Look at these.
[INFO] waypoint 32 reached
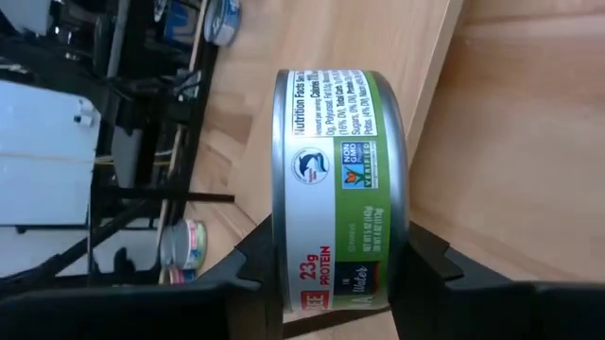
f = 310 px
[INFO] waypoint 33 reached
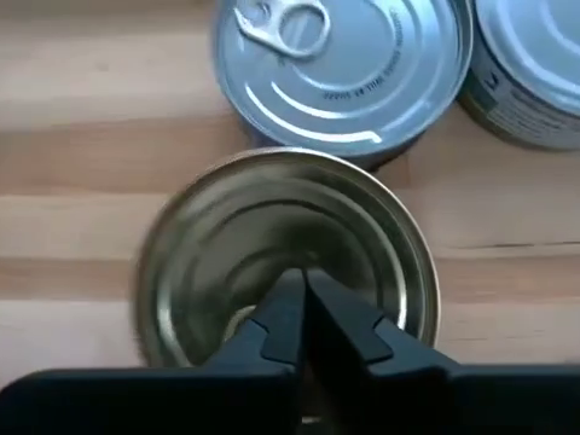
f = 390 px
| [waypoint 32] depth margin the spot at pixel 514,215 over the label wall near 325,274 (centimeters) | 9.0 |
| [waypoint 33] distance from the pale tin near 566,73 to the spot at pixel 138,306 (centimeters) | 15.3 |
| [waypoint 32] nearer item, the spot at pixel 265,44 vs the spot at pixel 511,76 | spot at pixel 511,76 |
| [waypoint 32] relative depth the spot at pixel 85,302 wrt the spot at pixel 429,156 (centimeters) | -17.9 |
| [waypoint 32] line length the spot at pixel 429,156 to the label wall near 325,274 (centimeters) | 16.2 |
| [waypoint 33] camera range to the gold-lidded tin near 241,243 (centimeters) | 11.8 |
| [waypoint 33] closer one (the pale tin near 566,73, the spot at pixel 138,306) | spot at pixel 138,306 |
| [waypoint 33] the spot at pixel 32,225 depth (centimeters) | 16.2 |
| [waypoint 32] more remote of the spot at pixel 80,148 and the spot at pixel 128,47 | spot at pixel 80,148 |
